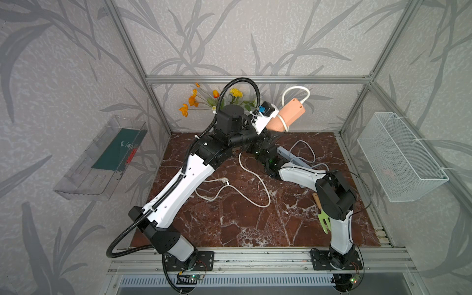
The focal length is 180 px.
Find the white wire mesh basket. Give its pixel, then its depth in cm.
(407, 174), 62.6 cm
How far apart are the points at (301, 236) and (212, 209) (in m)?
0.43
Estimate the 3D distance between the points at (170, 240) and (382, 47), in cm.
116.1
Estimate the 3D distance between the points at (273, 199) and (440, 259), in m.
0.64
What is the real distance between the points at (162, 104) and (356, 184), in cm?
121.5
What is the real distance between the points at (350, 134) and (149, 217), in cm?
121.8
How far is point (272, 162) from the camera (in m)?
0.74
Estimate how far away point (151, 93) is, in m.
1.00
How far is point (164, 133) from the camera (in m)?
1.21
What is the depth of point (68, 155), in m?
0.57
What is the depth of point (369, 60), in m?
0.91
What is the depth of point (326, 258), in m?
0.75
